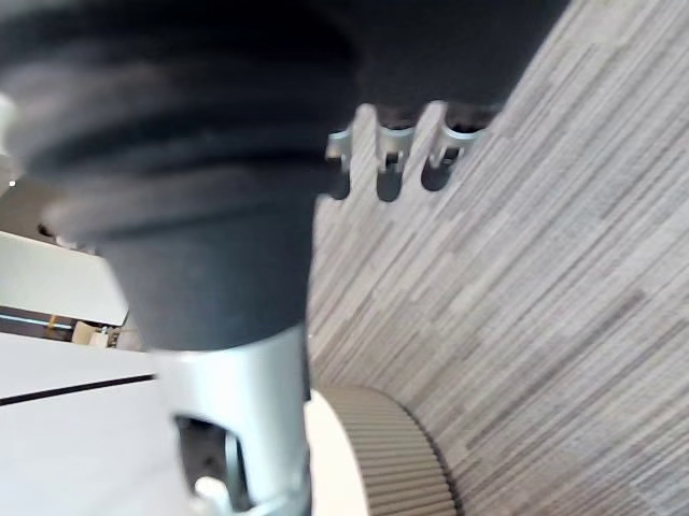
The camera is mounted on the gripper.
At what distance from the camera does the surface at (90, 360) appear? approximately 1.153m
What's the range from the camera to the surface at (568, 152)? approximately 0.635m
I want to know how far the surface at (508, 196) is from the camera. approximately 0.713m
